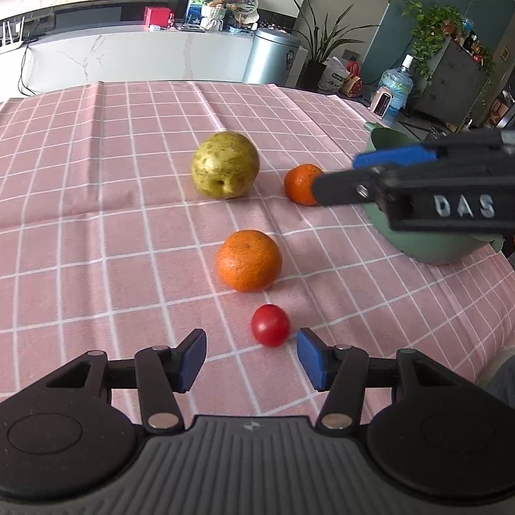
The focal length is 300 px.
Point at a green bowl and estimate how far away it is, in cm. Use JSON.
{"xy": [432, 250], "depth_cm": 26.6}
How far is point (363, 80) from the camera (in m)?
2.129
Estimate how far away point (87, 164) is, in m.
0.266
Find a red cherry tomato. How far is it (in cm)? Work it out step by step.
Location: (269, 325)
Endpoints: (270, 304), (270, 347)
Span in the image = 347 − 304 = 43 px
True span ≈ 3.0 cm
Depth = focal length × true span ÷ span in the image = 300 × 3.0 ÷ 43 = 20.9 cm
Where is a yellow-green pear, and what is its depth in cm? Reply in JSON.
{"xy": [225, 164], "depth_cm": 23.8}
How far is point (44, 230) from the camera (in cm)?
20.9
